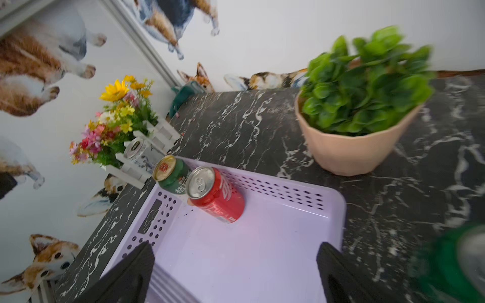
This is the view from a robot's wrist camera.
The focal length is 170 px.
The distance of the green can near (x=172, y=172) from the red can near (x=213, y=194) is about 10.8 cm.
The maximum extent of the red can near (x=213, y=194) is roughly 11.8 cm.
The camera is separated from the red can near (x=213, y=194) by 25.8 cm.
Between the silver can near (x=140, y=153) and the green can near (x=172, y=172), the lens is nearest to the green can.
